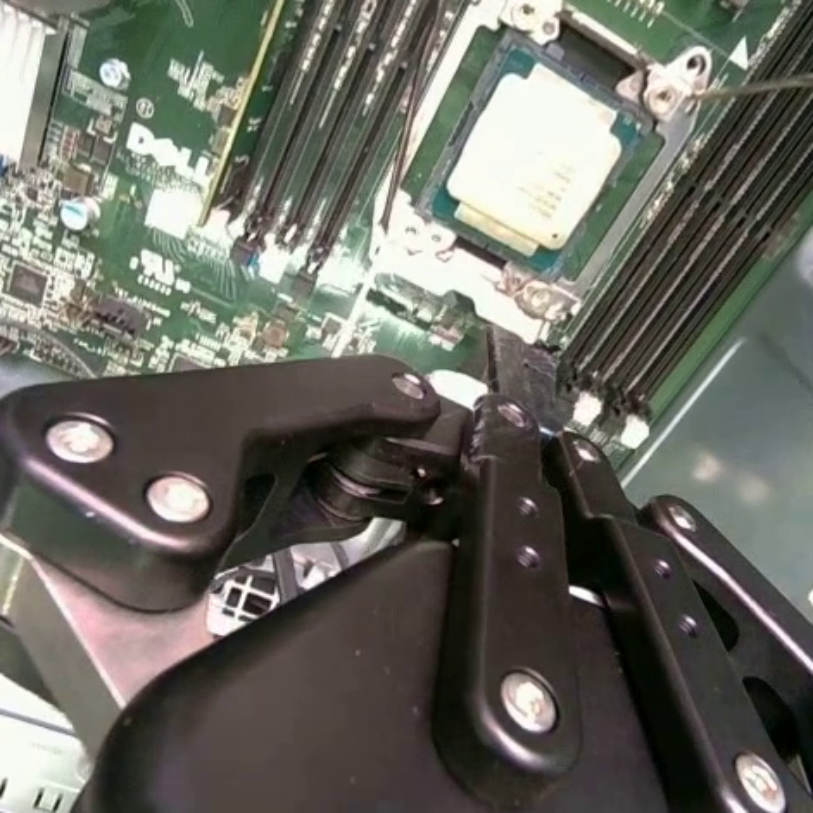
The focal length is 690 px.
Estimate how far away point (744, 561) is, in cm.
11.7
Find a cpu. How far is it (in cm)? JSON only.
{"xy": [537, 156], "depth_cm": 20.4}
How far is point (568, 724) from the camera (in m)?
0.064
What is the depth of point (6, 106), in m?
0.195
